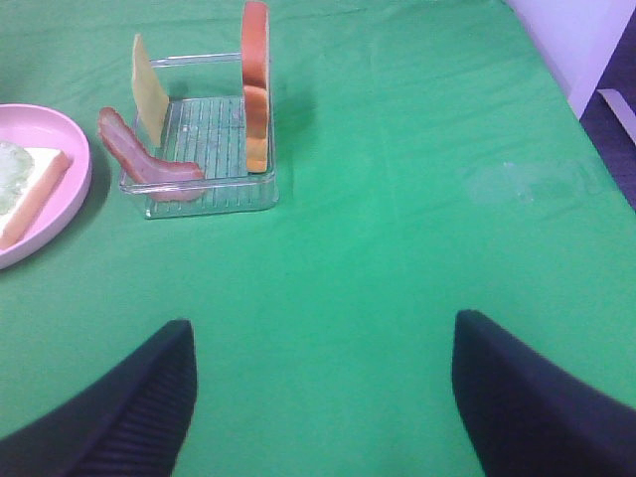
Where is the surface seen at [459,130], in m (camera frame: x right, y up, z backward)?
(0.147, 0.094, -0.520)

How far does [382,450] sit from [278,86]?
403 mm

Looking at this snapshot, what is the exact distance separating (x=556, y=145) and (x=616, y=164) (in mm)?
1271

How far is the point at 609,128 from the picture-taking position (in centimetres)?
167.5

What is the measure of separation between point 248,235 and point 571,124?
0.35 meters

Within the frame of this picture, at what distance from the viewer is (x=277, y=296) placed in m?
0.40

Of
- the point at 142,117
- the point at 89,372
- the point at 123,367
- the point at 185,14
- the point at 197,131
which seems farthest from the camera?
the point at 185,14

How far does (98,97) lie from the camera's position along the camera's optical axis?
0.57m

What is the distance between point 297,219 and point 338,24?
13.00 inches

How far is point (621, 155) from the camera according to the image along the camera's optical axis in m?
1.59

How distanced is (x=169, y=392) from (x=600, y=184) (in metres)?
0.48

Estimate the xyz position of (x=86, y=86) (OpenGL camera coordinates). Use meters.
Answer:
(-0.269, 0.156, -0.585)

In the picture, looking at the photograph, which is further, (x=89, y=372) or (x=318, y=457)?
(x=89, y=372)

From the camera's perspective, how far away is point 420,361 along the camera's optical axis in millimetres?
365

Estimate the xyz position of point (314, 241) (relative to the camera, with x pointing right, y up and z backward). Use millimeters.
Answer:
(-3, -18, -435)

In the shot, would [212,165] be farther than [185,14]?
No

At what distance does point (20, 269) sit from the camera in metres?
0.43

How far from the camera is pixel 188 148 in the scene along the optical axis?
0.51 meters

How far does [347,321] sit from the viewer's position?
15.21 inches

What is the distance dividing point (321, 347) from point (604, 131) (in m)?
1.65

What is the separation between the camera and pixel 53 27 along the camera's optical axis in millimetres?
667

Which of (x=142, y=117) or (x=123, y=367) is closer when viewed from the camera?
(x=123, y=367)

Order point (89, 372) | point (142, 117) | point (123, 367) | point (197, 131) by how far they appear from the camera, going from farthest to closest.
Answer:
point (197, 131) → point (142, 117) → point (89, 372) → point (123, 367)
